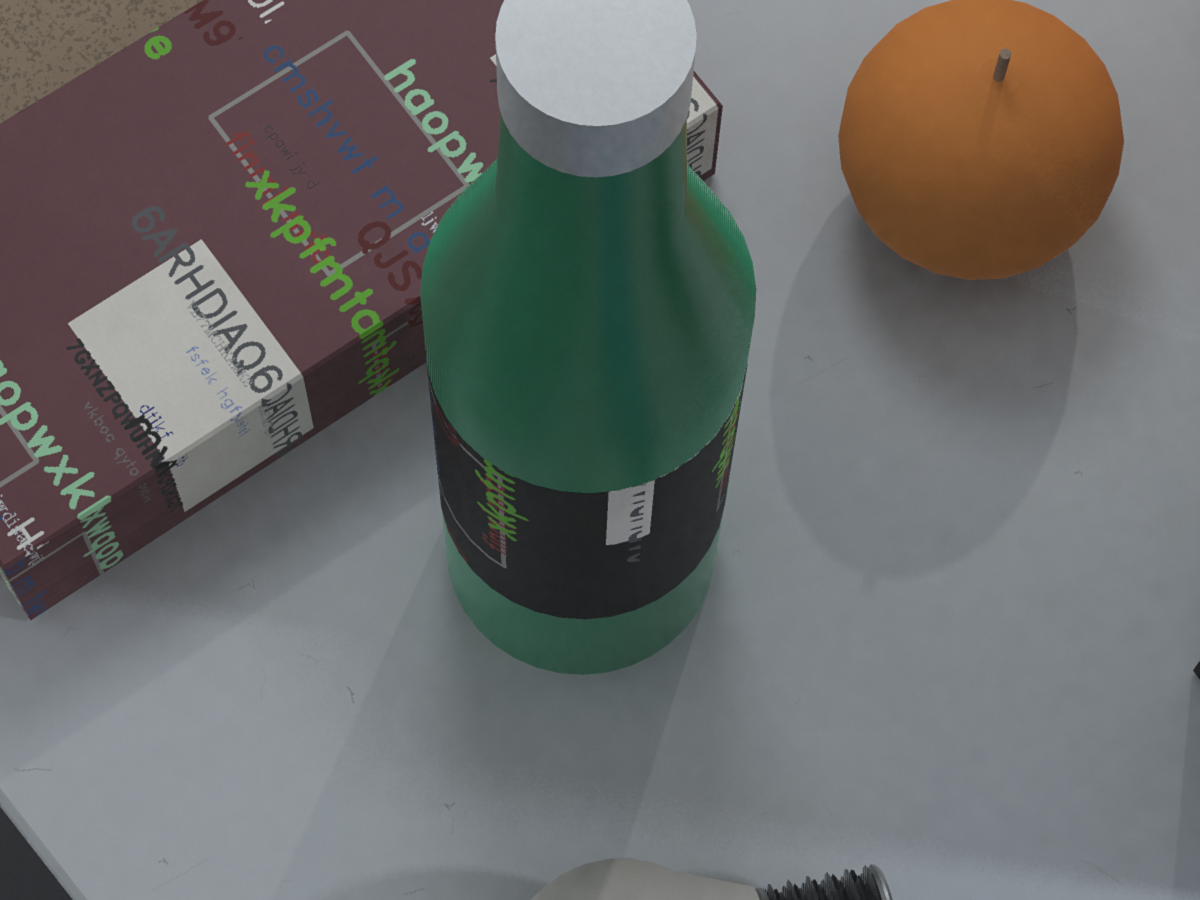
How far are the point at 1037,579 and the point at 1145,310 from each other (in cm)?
7.1

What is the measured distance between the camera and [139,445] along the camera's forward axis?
0.625 metres

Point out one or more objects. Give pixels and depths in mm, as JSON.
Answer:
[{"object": "bottle", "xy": [587, 344], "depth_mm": 497}]

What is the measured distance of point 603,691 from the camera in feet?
2.114

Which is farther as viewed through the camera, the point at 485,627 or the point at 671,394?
the point at 485,627

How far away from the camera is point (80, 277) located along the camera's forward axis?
639mm

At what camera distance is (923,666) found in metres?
0.648

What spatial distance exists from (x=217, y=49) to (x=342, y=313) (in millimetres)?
71

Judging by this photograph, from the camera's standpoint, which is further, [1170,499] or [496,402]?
[1170,499]

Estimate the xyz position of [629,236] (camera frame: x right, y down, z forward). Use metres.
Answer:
(0.005, -0.034, 0.473)

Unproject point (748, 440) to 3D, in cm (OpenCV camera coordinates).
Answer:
(3.3, -0.2, 66.6)

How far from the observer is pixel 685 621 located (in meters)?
0.645

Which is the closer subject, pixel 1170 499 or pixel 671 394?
pixel 671 394

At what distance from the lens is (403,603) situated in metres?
0.651

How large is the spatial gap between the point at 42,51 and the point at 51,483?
0.125 m

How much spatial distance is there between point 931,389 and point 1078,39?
0.085 meters

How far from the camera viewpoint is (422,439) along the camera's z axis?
2.181 ft

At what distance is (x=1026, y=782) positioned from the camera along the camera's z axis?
639mm
